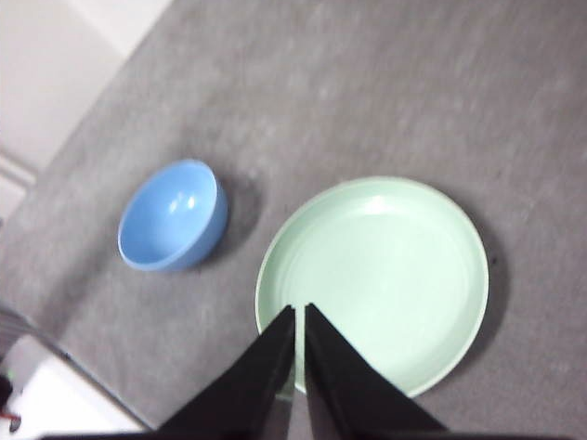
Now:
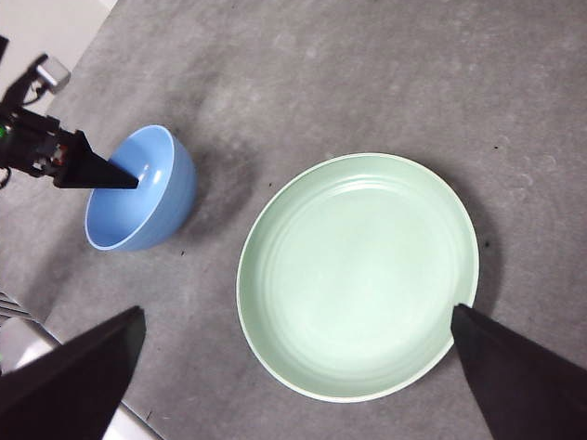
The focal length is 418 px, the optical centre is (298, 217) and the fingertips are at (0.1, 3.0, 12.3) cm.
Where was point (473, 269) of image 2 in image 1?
[483, 284]
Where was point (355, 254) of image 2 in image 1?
[368, 271]
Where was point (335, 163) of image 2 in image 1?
[350, 188]
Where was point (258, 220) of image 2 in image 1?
[275, 240]
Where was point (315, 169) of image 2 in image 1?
[330, 193]
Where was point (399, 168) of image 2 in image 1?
[410, 192]
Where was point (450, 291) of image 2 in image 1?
[460, 303]
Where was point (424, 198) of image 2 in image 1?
[435, 219]
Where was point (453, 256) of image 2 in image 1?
[463, 272]
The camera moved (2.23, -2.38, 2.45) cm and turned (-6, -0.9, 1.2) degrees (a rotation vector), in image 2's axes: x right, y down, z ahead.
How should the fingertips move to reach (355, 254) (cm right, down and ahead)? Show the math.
Same point in image 1: (368, 271)
Lens distortion: small
Corrected for the turn = (368, 271) rotated by (6, 0.9, -1.2) degrees = (375, 225)
Parallax in y = 225 - 254 = -29 px
Pixels from centre = 225 - 217 = 8 px
Depth = (focal length * move down - pixels from centre * move ahead) / parallax = (418 * (-2.38) - 8 * 2.45) / (-29) = (-994.84 - 19.6) / (-29) = -1014.44 / (-29) = 35.0 cm
Right of the camera = (x - centre x) * depth / focal length = (355 - 298) * 35.0 / 418 = 4.8 cm
Down from the camera = (y - centre y) * depth / focal length = (254 - 217) * 35.0 / 418 = 3.1 cm
Offset = (right, down, depth) - fingertips = (4.8, 3.1, 35.0) - (0.1, 3.0, 12.3) = (4.7, 0.1, 22.7) cm
Would closing now pinch that exact spot? no
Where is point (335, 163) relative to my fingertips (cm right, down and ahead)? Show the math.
Same point in image 1: (350, 188)
Lens distortion: small
Corrected for the turn = (350, 188) rotated by (6, 0.9, -1.2) degrees = (356, 142)
Parallax in x = 356 - 335 = 21 px
Pixels from centre = 356 - 298 = 58 px
Depth = (focal length * move right - pixels from centre * move ahead) / parallax = (418 * 2.23 - 58 * 2.45) / 21 = (932.14 - 142.1) / 21 = 790.04 / 21 = 37.6 cm
Right of the camera = (x - centre x) * depth / focal length = (335 - 298) * 37.6 / 418 = 3.3 cm
Down from the camera = (y - centre y) * depth / focal length = (163 - 217) * 37.6 / 418 = -4.9 cm
Offset = (right, down, depth) - fingertips = (3.3, -4.9, 37.6) - (0.1, 3.0, 12.3) = (3.2, -7.9, 25.3) cm
Would closing now pinch that exact spot? no
